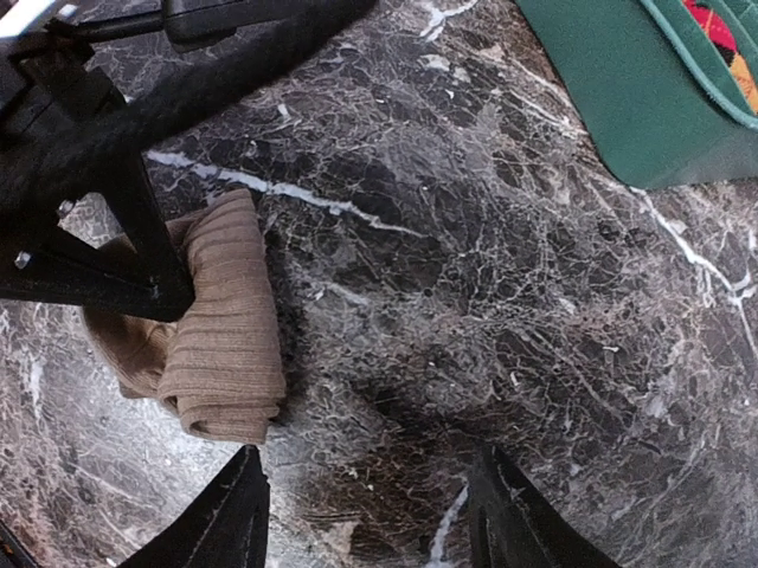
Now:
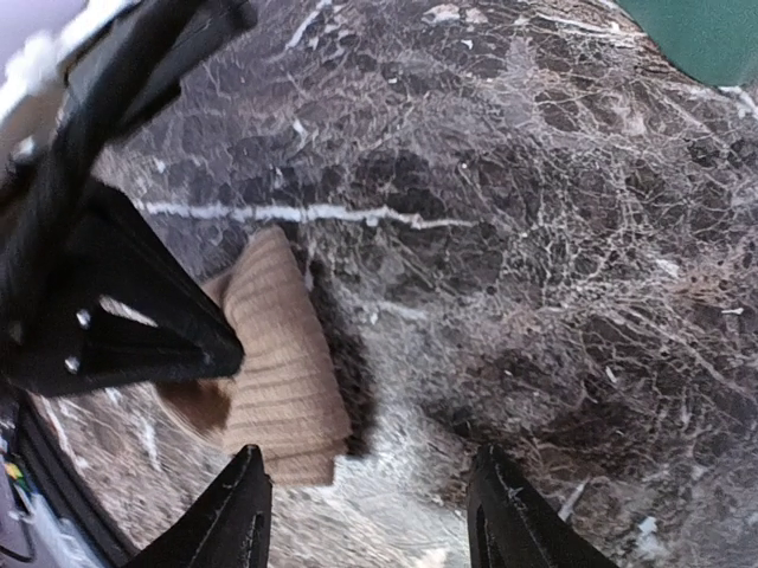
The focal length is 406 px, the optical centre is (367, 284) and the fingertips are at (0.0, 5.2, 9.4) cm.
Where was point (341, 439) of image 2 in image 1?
[280, 398]
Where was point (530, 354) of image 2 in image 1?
[451, 351]
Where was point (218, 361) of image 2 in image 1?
[165, 300]
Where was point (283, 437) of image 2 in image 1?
[229, 385]
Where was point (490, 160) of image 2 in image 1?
[447, 190]
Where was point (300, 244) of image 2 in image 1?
[259, 212]
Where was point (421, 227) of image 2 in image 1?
[377, 227]
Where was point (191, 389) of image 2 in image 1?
[118, 326]
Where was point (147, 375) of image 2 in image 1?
[90, 295]
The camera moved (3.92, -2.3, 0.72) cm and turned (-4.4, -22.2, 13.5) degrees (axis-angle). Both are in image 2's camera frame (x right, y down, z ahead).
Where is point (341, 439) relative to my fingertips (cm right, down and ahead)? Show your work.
Same point in image 1: (280, 398)
Lens distortion: small
With the camera's turn undone = (280, 398) rotated by (4.4, 22.2, -13.5) degrees = (463, 364)
Parallax in x = 463 - 341 = 122 px
Pixels from centre = 463 - 367 = 96 px
Depth = (focal length * move right - pixels from centre * move ahead) / parallax = (406 * 3.92 - 96 * 0.72) / 122 = (1591.52 - 69.12) / 122 = 1522.4 / 122 = 12.5 cm
Right of the camera ~ -0.8 cm
Down from the camera ~ 5.0 cm
From the fingertips = (right, down, depth) - fingertips = (-0.8, 5.0, 12.5) - (0.0, 5.2, 9.4) = (-0.8, -0.2, 3.1) cm
Between the fingers? no
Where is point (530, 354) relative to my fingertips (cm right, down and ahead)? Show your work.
Same point in image 1: (451, 351)
Lens distortion: small
With the camera's turn undone = (451, 351) rotated by (4.4, 22.2, -13.5) degrees = (650, 283)
Parallax in x = 650 - 530 = 120 px
Pixels from centre = 650 - 367 = 283 px
Depth = (focal length * move right - pixels from centre * move ahead) / parallax = (406 * 3.92 - 283 * 0.72) / 120 = (1591.52 - 203.76) / 120 = 1387.76 / 120 = 11.6 cm
Right of the camera ~ 5.0 cm
Down from the camera ~ 2.1 cm
From the fingertips = (right, down, depth) - fingertips = (5.0, 2.1, 11.6) - (0.0, 5.2, 9.4) = (5.0, -3.1, 2.2) cm
Between the fingers? no
